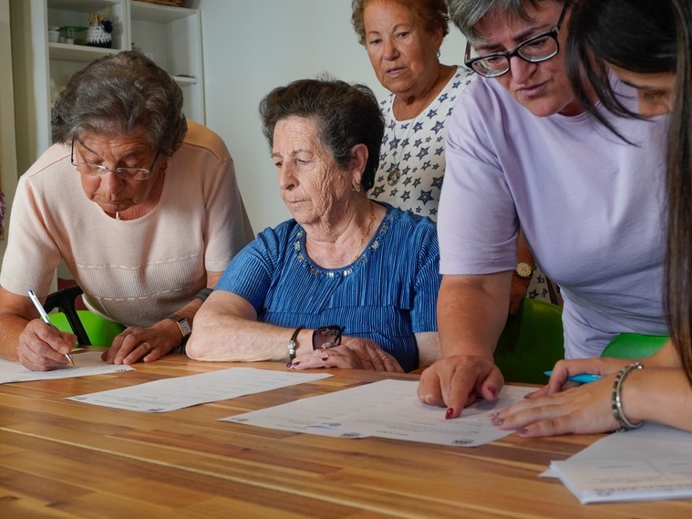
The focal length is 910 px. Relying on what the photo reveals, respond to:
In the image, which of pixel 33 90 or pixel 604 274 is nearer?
pixel 604 274

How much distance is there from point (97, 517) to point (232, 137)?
4810 millimetres

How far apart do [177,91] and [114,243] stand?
1.45 ft

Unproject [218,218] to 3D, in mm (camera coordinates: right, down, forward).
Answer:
(-344, -111, 2461)

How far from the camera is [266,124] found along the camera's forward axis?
2.25 m

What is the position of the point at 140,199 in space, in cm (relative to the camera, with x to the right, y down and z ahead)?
(-53, -16, 237)

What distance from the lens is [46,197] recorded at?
92.5 inches

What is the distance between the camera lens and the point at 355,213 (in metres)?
2.14

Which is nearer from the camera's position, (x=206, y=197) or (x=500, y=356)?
(x=500, y=356)

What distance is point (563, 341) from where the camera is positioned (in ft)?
6.71

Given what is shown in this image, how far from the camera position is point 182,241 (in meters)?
2.45

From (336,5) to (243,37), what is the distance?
744mm

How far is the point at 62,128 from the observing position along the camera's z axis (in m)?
2.25

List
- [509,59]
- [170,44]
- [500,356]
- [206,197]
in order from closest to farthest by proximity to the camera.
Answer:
[509,59]
[500,356]
[206,197]
[170,44]

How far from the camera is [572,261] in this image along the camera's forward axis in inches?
61.4

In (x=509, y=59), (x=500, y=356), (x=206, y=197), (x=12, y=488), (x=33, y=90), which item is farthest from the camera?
(x=33, y=90)

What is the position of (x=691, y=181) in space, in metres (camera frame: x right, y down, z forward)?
(0.32, -0.07, 0.84)

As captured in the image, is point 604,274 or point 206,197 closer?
point 604,274

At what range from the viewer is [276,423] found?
3.90 feet

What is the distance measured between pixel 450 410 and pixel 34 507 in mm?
532

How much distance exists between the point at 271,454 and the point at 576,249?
737mm

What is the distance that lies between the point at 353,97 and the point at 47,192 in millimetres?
828

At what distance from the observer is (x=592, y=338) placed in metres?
1.78
